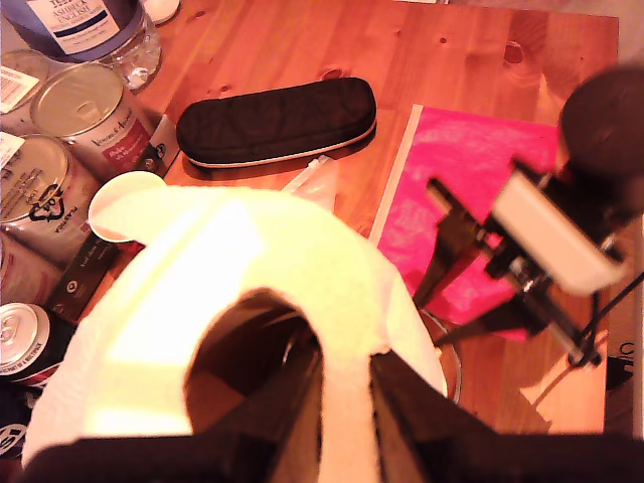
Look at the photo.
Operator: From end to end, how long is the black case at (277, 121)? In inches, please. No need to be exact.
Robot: 9 in
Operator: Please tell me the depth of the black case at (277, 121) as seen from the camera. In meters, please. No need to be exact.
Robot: 0.53 m
